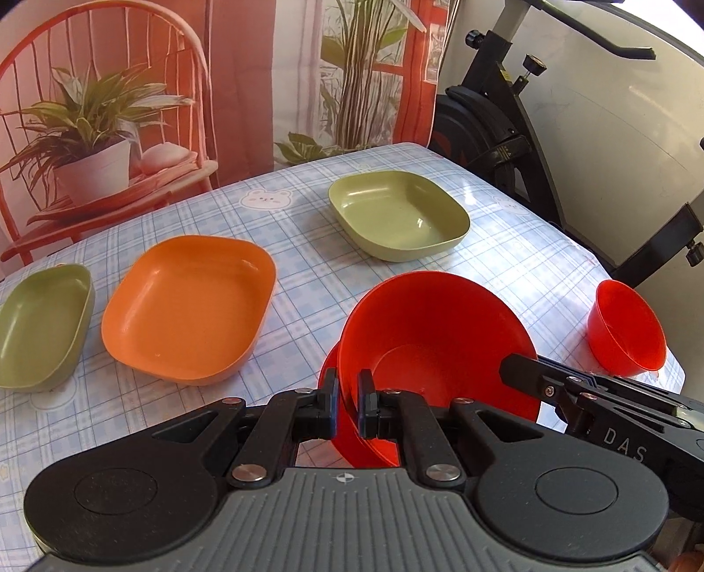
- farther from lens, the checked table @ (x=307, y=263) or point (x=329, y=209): Point (x=329, y=209)
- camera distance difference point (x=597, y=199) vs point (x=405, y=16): 10 inches
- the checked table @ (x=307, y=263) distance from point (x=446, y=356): 7 inches
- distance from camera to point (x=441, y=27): 20 inches
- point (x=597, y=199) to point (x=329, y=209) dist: 34 inches
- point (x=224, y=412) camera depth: 3 inches
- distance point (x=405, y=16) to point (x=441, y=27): 4 inches
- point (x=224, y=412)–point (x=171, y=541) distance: 2 inches
